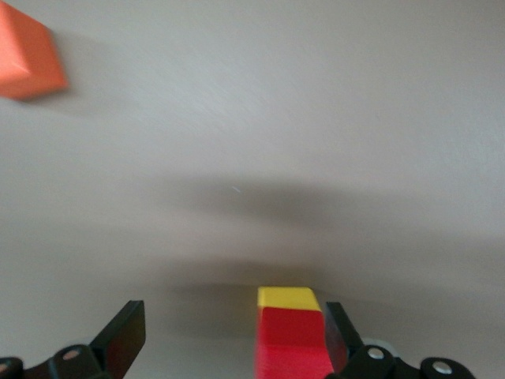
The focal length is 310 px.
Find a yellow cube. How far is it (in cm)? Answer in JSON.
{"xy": [288, 297], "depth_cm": 27.0}
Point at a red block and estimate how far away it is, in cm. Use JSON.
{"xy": [289, 347], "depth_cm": 20.9}
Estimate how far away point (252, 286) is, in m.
0.286
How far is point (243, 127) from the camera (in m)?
0.259
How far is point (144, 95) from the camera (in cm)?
25.3
